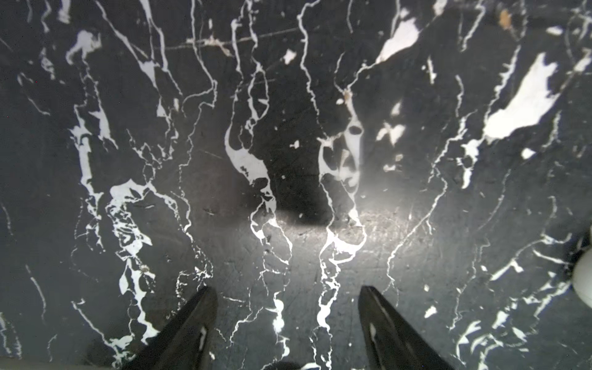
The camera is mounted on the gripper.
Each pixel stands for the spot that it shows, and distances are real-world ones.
The point at (280, 215) and the point at (318, 236) sit about 3 centimetres from each other.
In this image, the depth of the point at (123, 30) is roughly 11 centimetres.
From the viewpoint of this photo, the point at (407, 297) is 14 centimetres away.
